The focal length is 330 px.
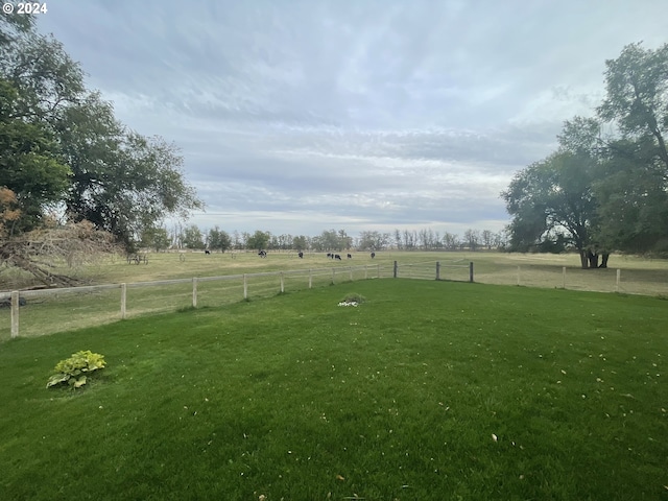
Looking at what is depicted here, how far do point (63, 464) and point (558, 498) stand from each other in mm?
4197

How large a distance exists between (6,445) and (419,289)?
14.7 meters

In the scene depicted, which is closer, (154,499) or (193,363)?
(154,499)

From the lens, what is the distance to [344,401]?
13.1ft

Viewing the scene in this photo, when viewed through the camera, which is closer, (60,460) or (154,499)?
(154,499)

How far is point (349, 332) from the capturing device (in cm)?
722

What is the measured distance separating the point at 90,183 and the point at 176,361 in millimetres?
18960

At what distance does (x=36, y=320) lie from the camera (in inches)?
378

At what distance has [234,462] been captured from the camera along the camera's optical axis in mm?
2918

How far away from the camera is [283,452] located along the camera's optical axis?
305cm

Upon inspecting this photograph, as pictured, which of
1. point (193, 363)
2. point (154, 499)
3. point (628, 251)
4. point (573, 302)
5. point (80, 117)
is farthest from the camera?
point (628, 251)

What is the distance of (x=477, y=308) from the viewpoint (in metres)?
10.2

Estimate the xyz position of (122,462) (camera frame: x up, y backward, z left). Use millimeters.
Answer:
(-1937, -2975, 1927)

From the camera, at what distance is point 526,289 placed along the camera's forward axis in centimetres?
1645

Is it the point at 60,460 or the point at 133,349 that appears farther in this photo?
the point at 133,349

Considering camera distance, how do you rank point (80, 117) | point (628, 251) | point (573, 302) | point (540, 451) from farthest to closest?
point (628, 251) → point (80, 117) → point (573, 302) → point (540, 451)

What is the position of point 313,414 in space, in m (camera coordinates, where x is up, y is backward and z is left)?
(-1.85, -3.67, 0.23)

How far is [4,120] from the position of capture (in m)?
13.6

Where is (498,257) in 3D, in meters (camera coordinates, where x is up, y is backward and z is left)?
(-1.25, -60.34, -30.40)

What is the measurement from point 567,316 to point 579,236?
112ft

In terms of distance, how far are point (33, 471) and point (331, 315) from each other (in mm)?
6795

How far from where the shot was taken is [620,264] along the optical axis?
1623 inches

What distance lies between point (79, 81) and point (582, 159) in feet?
116
